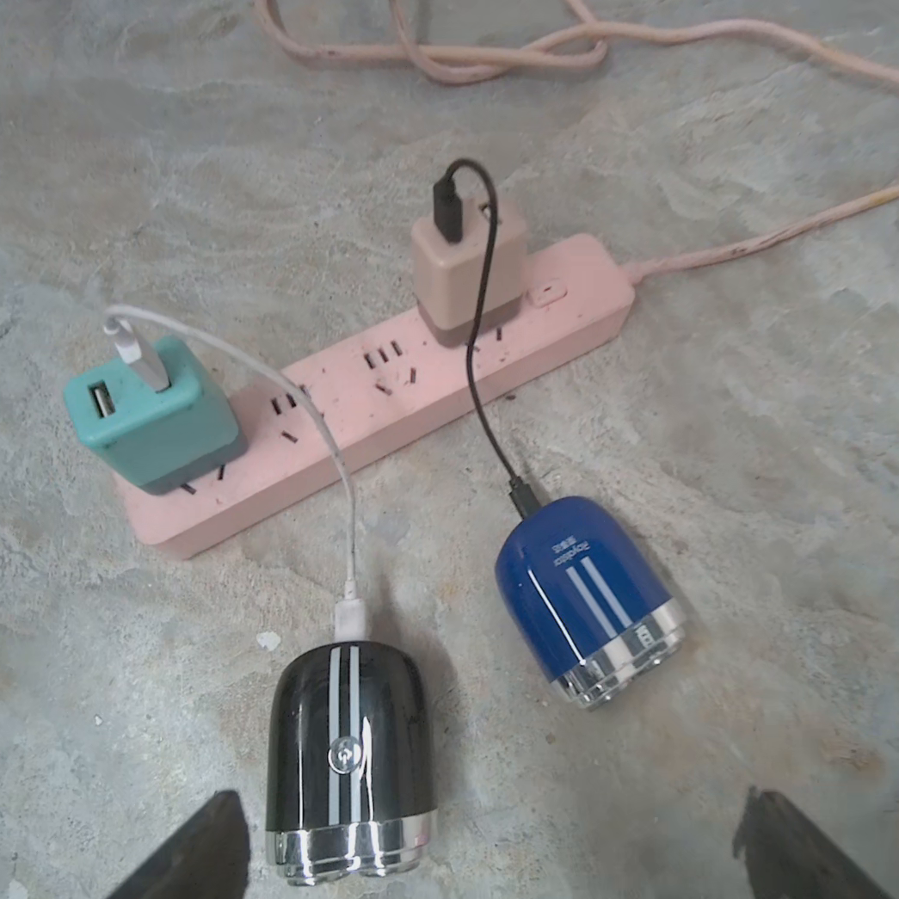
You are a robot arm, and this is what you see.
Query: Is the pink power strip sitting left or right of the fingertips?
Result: left
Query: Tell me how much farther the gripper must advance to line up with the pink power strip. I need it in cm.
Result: 17.1 centimetres
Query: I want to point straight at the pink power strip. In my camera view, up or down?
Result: up
